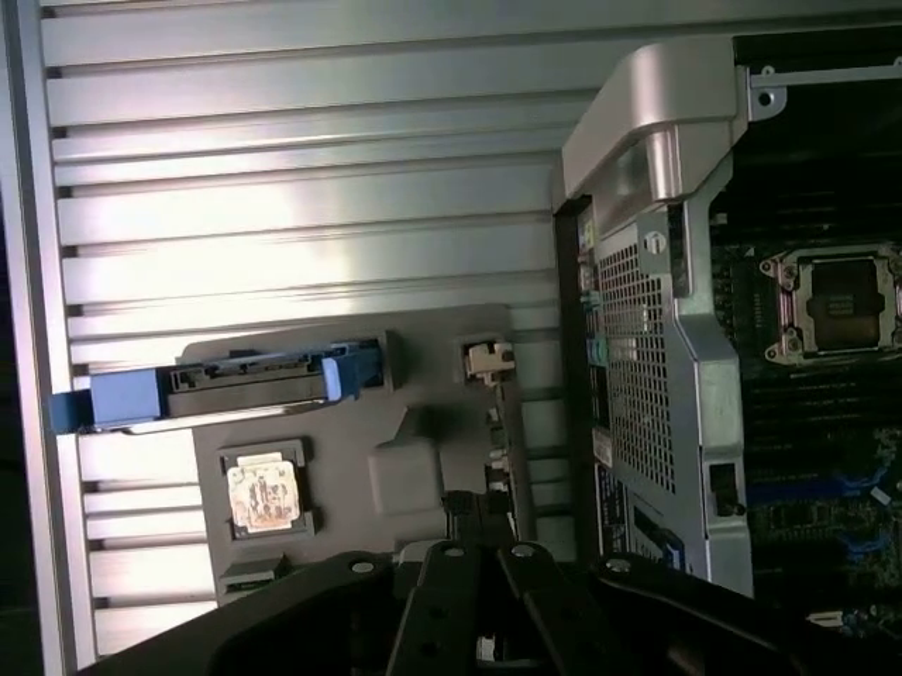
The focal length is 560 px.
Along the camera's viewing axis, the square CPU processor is 13.8 in out.
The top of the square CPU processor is 0.7 in above the table.
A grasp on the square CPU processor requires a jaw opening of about 1.9 in.
